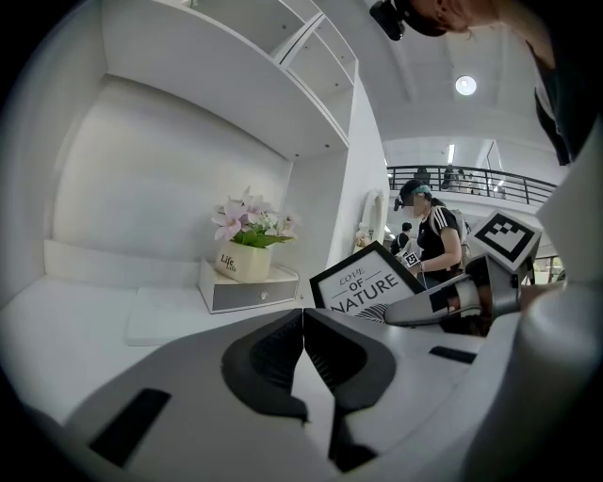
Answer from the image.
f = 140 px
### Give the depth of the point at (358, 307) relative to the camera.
18.7 centimetres.

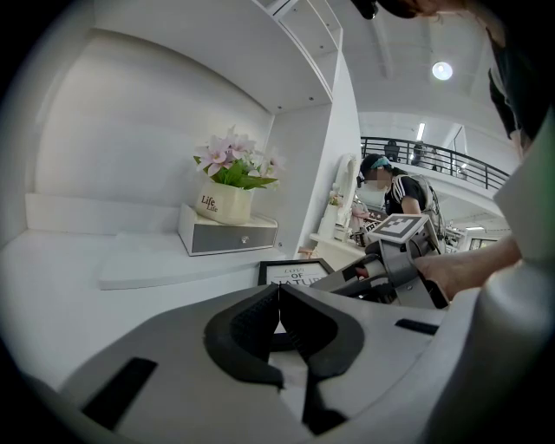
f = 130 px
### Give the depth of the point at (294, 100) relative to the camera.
33.5 centimetres.

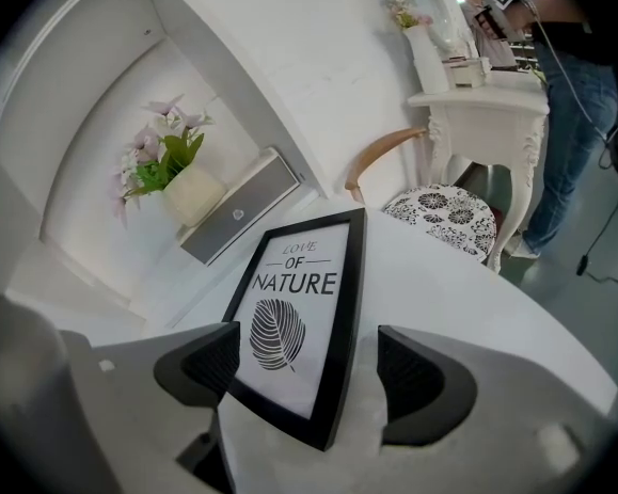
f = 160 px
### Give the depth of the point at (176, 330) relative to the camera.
24.1 centimetres.

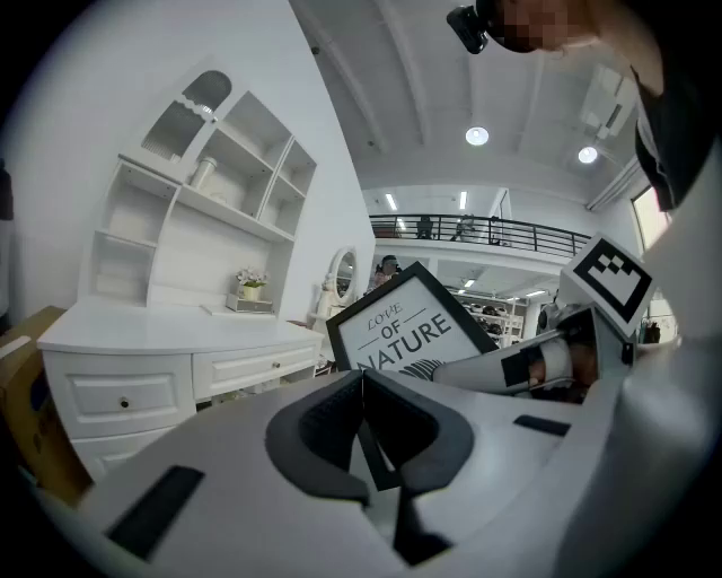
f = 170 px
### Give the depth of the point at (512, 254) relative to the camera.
334.2 centimetres.

